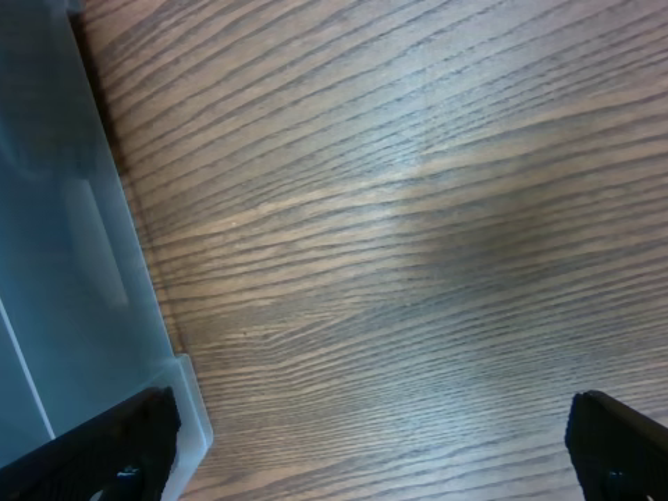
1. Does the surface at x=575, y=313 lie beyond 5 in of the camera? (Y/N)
Y
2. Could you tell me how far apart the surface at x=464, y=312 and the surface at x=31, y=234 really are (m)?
Around 0.217 m
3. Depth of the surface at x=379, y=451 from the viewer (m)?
Around 0.274 m
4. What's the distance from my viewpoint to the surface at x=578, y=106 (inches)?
Around 7.7 in
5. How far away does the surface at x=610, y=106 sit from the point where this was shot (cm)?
Around 19.3 cm
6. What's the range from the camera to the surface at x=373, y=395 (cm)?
Around 26.5 cm
